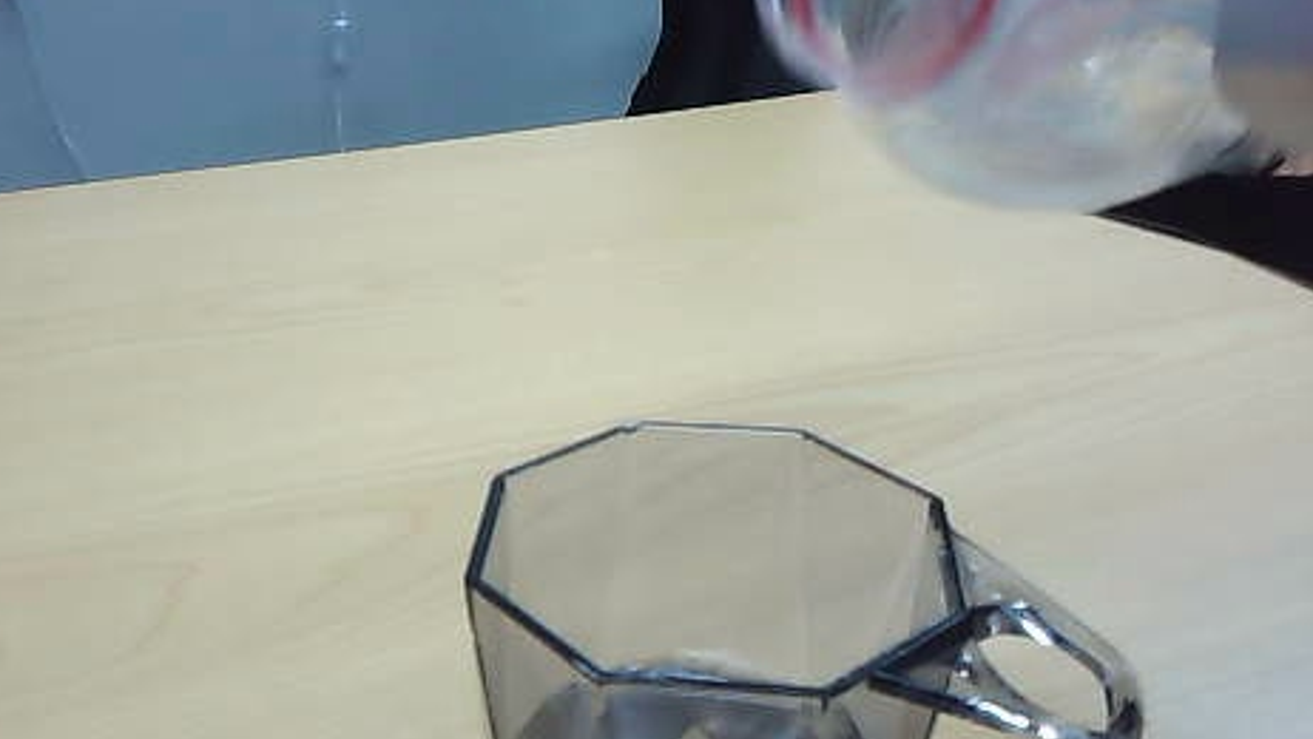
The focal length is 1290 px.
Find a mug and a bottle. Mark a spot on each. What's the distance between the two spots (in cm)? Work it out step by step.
Mug: at (731, 621), depth ≈ 25.4 cm
Bottle: at (1010, 7), depth ≈ 19.1 cm
Difference across the image ≈ 10.0 cm
Depth difference = 25.4 − 19.1 = 6.3 cm
Distance = √(difference across the image² + depth difference²) = √(10.0² + 6.3²) = 11.8 cm
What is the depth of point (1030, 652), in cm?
34.8
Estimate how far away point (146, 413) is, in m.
0.46
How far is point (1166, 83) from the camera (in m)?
0.20
